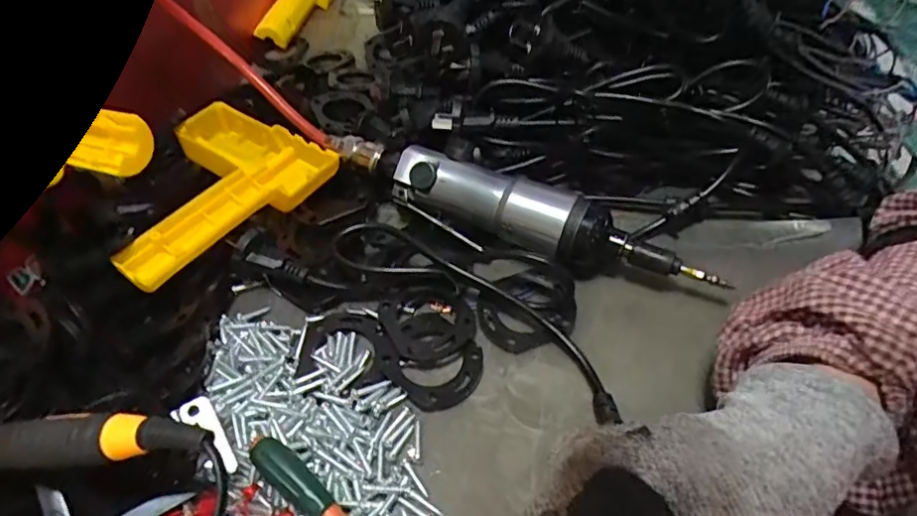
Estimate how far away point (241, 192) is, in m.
0.36
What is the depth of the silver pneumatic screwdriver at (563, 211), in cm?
35.1
